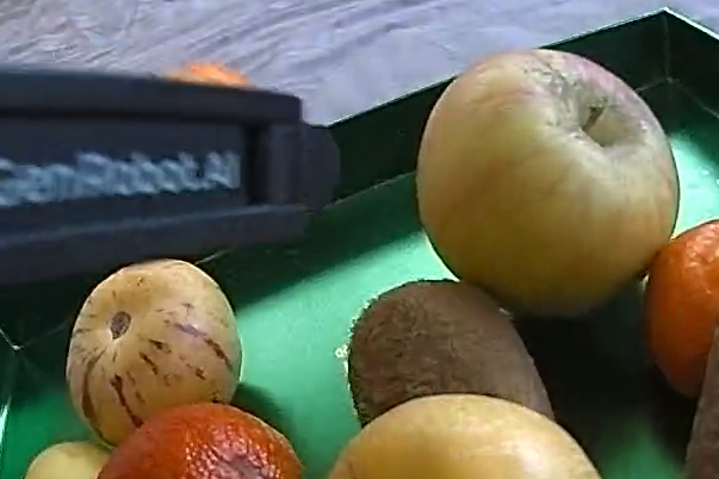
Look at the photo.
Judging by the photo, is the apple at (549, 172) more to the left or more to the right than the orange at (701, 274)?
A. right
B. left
B
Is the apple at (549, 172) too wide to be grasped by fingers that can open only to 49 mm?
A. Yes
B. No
A
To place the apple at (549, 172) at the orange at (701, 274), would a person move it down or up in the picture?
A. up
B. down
B
